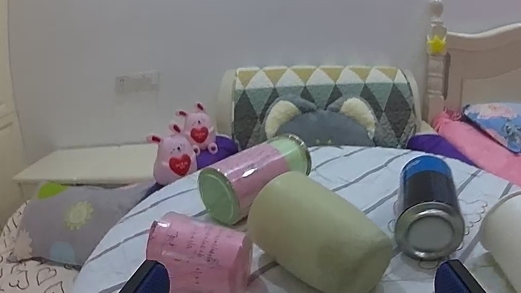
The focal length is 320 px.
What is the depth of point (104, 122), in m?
1.389
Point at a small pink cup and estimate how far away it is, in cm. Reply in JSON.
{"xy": [206, 260], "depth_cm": 21.4}
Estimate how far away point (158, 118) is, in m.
1.376
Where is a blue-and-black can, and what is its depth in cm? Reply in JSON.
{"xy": [430, 222], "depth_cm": 26.0}
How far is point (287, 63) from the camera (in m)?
1.268
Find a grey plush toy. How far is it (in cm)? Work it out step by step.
Location: (346, 124)
Edge pixels: (264, 121), (375, 121)
Size in the image = 375 − 264 = 111 px
True size ≈ 37.1 cm
Distance = focal length × true size / size in the image = 320 × 37.1 / 111 = 107.0 cm
